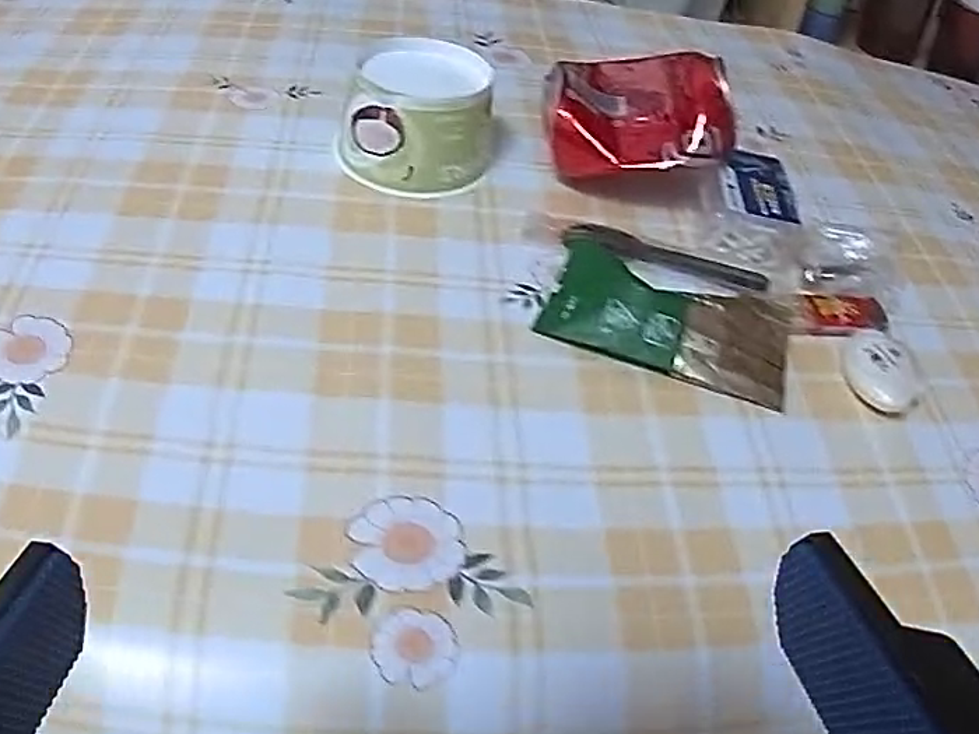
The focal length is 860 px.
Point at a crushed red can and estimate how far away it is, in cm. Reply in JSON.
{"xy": [651, 109], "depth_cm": 44.3}
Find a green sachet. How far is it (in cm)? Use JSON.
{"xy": [720, 343], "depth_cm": 35.1}
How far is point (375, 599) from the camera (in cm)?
26.2
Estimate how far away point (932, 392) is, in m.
0.362
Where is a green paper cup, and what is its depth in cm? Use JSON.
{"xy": [417, 115], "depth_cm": 40.8}
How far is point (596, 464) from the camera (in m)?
0.314
